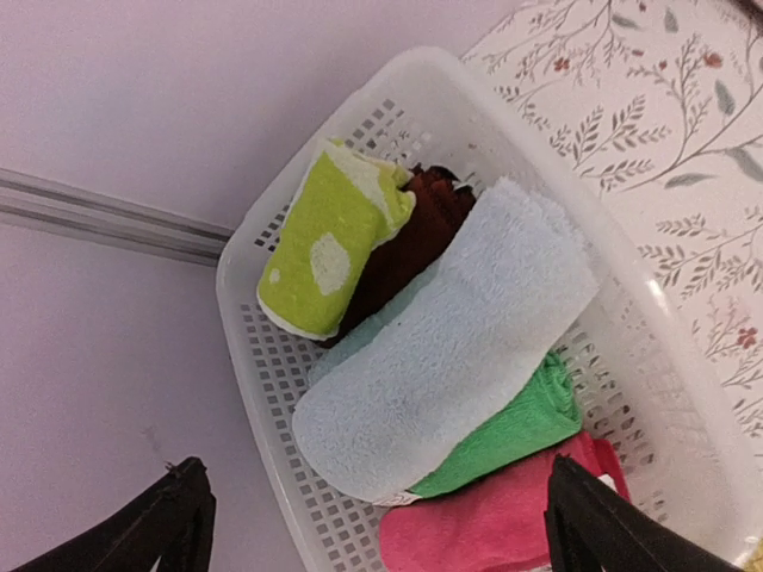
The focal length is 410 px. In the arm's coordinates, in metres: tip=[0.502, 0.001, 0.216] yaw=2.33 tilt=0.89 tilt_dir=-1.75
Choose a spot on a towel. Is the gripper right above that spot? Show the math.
Towel: at (348, 209)
Going straight down, the gripper lands at: (526, 424)
Offset right in the image ≈ -0.088 m
Offset up in the image ≈ 0.126 m
Image right, in the arm's axes = (cos(yaw), sin(yaw)) = (cos(2.33), sin(2.33)) = (-0.688, 0.725)
Image up, in the arm's axes = (-sin(yaw), cos(yaw)) = (-0.725, -0.688)
Move = offset right × image right + offset up × image up = -0.088 × (-0.688, 0.725) + 0.126 × (-0.725, -0.688) = (-0.031, -0.150) m
Goal = tip + move = (0.502, 0.001) + (-0.031, -0.150) = (0.471, -0.149) m
Distance to move = √((-0.031)² + (-0.150)²) = 0.153 m
Lined up (within 0.02 m)? 0.153 ≥ 0.02, so no
